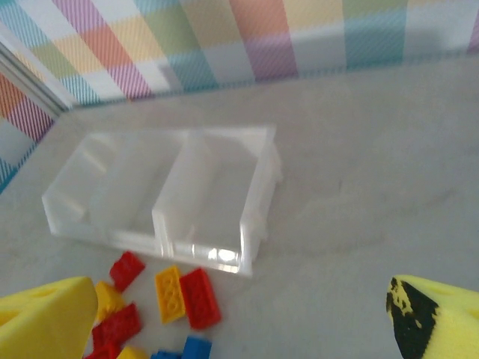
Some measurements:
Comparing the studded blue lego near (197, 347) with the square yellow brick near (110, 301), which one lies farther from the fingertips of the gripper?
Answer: The square yellow brick.
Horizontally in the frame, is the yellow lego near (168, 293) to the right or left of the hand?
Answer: Left.
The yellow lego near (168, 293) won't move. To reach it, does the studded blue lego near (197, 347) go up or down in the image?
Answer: Up.
